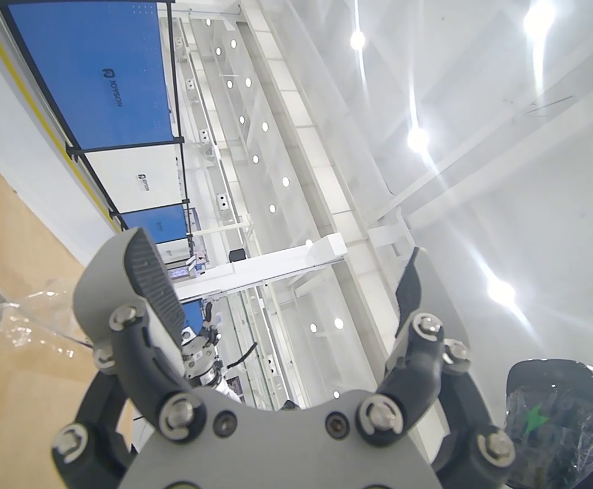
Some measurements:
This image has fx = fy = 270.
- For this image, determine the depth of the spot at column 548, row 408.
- 38.9 centimeters
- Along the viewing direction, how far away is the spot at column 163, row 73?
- 213.2 centimeters
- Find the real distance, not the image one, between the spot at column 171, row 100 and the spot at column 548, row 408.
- 305.9 centimeters
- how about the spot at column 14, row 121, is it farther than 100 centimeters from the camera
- yep
